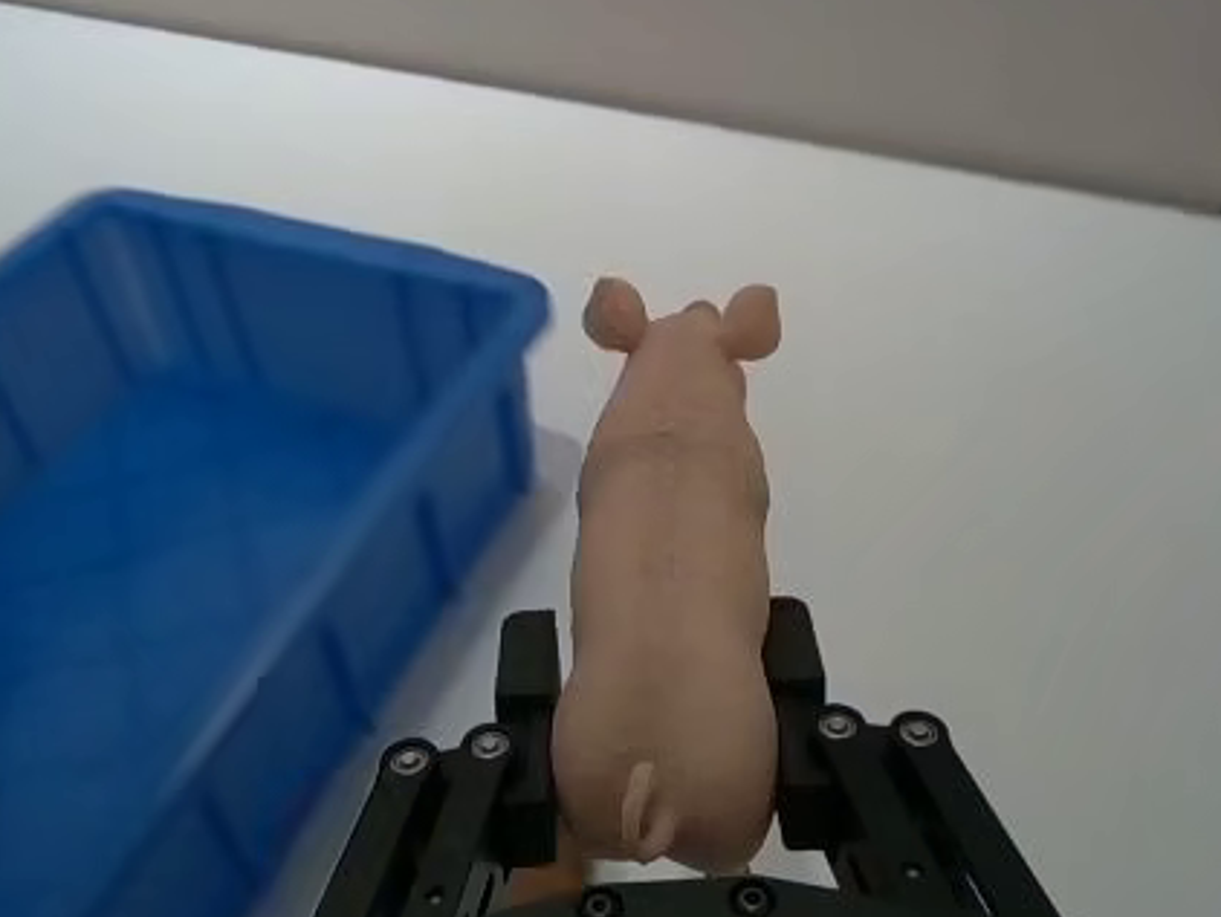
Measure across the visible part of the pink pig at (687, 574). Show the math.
Physical size ≈ 2.7 cm
Opposite edges: (573, 573), (764, 575)
Size in the image = √((764 - 573)² + (575 - 573)²) = 191 px
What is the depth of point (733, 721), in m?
0.145
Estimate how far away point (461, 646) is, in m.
0.327
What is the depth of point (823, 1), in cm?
51.0
